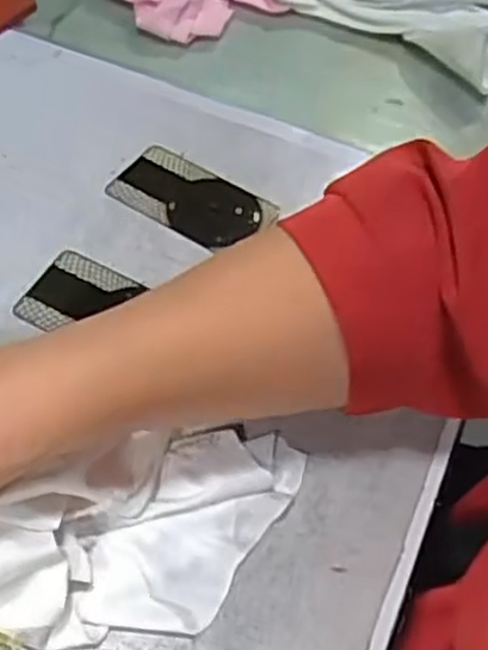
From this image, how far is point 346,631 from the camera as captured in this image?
31.7 cm

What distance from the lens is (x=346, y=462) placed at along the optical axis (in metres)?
0.359

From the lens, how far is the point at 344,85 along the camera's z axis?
52.9 centimetres

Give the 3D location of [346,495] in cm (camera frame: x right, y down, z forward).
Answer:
(4.1, 7.1, 34.9)

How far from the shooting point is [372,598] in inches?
12.78

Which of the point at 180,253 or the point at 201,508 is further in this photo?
the point at 180,253

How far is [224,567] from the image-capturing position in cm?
32.1

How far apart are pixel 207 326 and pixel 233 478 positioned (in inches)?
3.37

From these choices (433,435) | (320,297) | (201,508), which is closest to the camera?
(320,297)

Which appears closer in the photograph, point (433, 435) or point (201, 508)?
point (201, 508)

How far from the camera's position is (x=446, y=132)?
0.511 meters

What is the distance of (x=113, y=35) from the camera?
0.529 meters

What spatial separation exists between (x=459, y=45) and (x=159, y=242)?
248mm

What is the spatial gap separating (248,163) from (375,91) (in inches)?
4.46

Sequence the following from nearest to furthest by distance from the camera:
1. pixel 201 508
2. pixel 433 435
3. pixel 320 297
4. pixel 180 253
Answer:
pixel 320 297
pixel 201 508
pixel 433 435
pixel 180 253

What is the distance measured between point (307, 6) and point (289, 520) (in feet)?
1.226

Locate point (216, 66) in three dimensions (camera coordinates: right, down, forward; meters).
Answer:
(-0.018, -0.166, 0.518)

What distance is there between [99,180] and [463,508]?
26.4 cm

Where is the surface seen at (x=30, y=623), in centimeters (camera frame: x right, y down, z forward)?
(-7.7, 10.7, 28.5)

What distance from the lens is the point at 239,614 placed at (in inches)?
12.32

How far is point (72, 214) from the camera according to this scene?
16.81 inches
